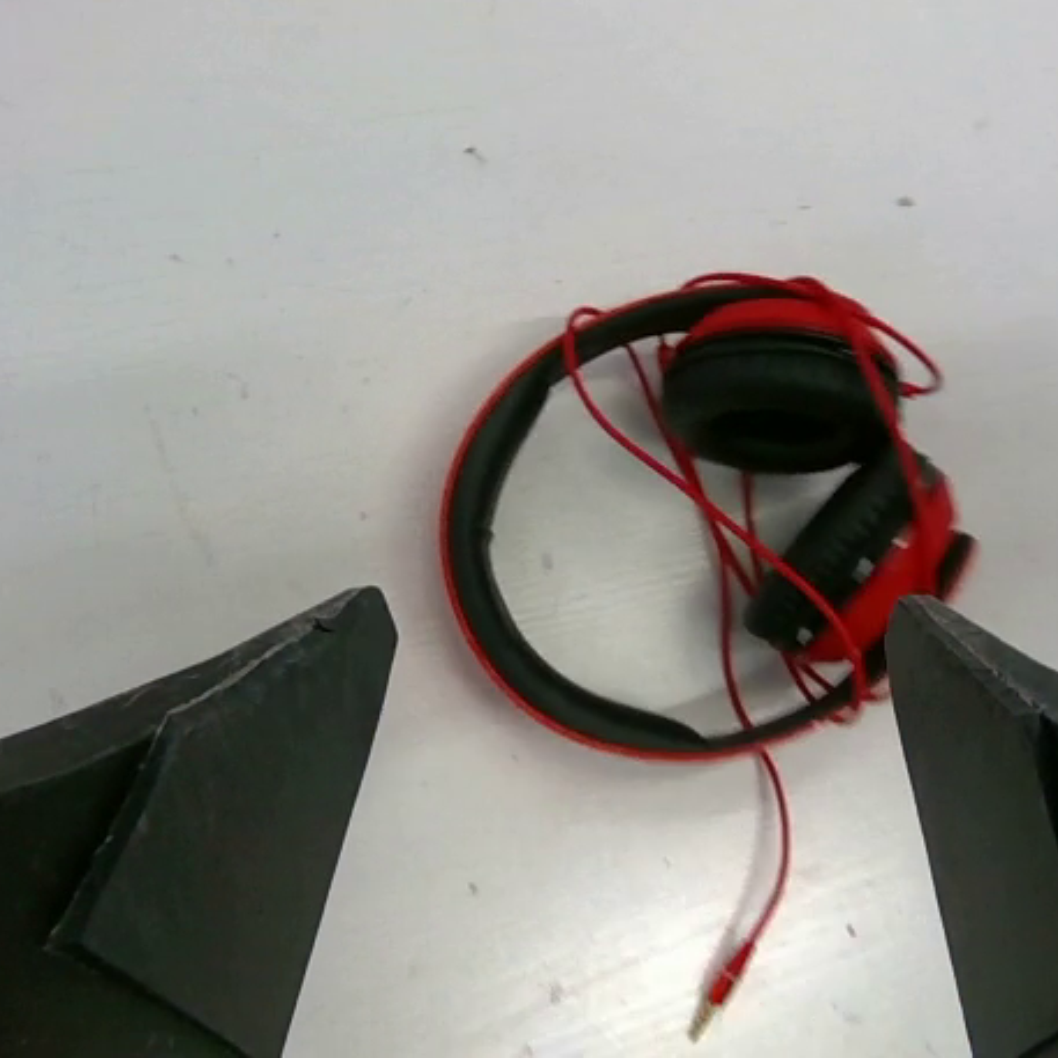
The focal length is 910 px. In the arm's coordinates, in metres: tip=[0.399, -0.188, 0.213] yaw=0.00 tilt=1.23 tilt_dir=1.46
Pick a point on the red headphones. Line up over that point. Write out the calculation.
Red headphones: pixel (781, 380)
Going straight down, the gripper lands at: (498, 724)
Error right in the picture ≈ 0.075 m
Error up in the picture ≈ 0.105 m
Picture right, in the arm's axes = (cos(yaw), sin(yaw)) = (cos(0.00), sin(0.00)) = (1.000, 0.000)
Picture up, in the arm's axes = (-sin(yaw), cos(yaw)) = (0.000, 1.000)
Move = error right × picture right + error up × picture up = 0.075 × (1.000, 0.000) + 0.105 × (0.000, 1.000) = (0.075, 0.105) m
Goal = tip + move = (0.399, -0.188) + (0.075, 0.105) = (0.474, -0.083) m
Distance to move = √(0.075² + 0.105²) = 0.129 m
Lined up before moving (within 0.02 m)? 0.129 ≥ 0.02, so no
